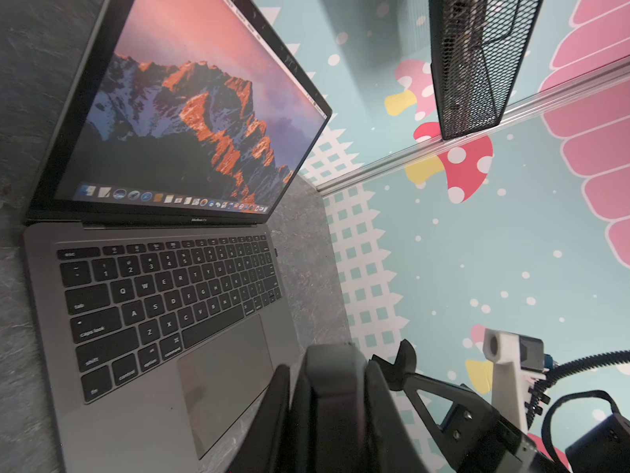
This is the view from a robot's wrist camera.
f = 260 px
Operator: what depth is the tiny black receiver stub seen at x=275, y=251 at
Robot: Roughly 470mm.
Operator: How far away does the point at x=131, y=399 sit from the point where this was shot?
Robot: Roughly 214mm.
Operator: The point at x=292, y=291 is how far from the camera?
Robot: Roughly 500mm.
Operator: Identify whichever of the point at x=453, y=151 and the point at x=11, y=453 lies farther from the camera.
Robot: The point at x=453, y=151.
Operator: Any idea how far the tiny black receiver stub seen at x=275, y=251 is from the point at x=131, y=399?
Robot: Roughly 283mm.
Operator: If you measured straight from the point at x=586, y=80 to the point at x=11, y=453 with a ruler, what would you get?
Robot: Roughly 1069mm.
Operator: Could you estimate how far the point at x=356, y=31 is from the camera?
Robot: Roughly 422mm.
